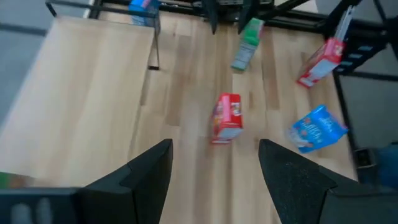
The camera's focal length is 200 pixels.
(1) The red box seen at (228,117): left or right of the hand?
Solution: right
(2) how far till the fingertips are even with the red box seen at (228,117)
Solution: Roughly 25.7 centimetres ahead of the tips.
